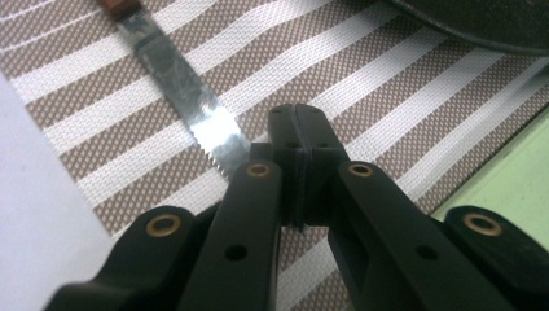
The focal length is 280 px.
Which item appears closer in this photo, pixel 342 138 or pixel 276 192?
pixel 276 192

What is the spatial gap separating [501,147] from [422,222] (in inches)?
3.60

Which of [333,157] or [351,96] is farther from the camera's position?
[351,96]

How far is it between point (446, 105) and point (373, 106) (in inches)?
1.37

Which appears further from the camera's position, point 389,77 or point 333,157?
point 389,77

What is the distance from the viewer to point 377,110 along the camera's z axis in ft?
0.386

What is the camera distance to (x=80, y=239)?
0.093 meters

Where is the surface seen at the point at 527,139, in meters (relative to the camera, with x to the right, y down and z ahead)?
(0.107, -0.007, 0.118)

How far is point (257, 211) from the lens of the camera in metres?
0.063

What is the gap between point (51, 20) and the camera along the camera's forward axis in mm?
109

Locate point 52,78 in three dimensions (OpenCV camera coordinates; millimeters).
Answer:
(-83, -29, 104)

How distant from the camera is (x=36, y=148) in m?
0.098

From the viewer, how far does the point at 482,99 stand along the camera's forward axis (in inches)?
4.99

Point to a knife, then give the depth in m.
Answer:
(175,83), 0.108 m

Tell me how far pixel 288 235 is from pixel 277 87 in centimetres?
5.8

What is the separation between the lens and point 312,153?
0.081 m

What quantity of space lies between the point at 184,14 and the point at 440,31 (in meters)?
0.101

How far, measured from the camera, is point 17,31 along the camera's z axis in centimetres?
10.6
